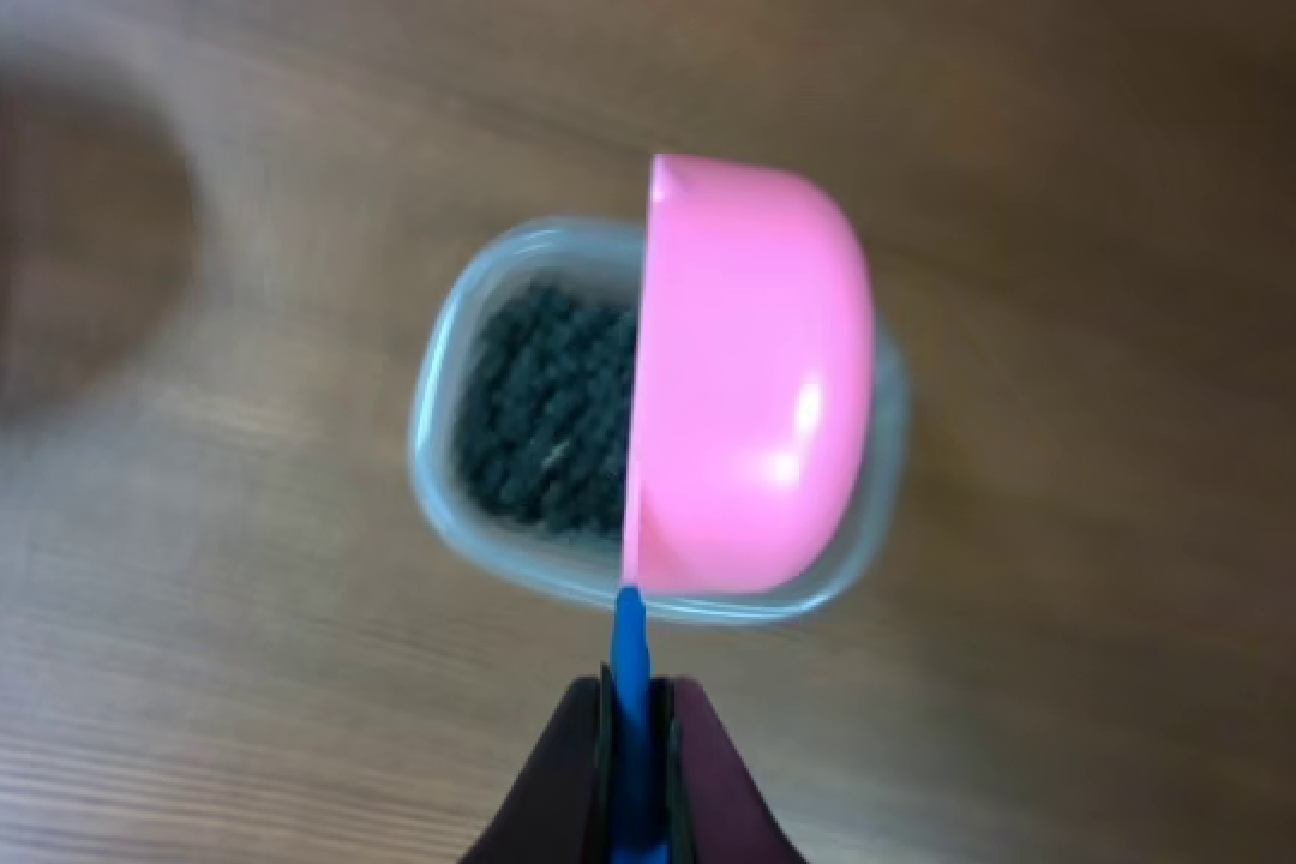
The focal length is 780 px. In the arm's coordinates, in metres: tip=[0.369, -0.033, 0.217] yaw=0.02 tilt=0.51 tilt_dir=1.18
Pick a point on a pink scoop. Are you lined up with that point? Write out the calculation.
Pink scoop: at (754, 356)
Going straight down, the gripper lands at: (531, 555)
Error right in the picture ≈ 0.015 m
Error up in the picture ≈ 0.044 m
Picture right, in the arm's axes = (cos(yaw), sin(yaw)) = (cos(0.02), sin(0.02)) = (1.000, 0.020)
Picture up, in the arm's axes = (-sin(yaw), cos(yaw)) = (-0.020, 1.000)
Move = error right × picture right + error up × picture up = 0.015 × (1.000, 0.020) + 0.044 × (-0.020, 1.000) = (0.014, 0.044) m
Target = tip + move = (0.369, -0.033) + (0.014, 0.044) = (0.383, 0.011) m
Distance to move = √(0.014² + 0.044²) = 0.046 m
Lined up (within 0.02 m)? 0.046 ≥ 0.02, so no
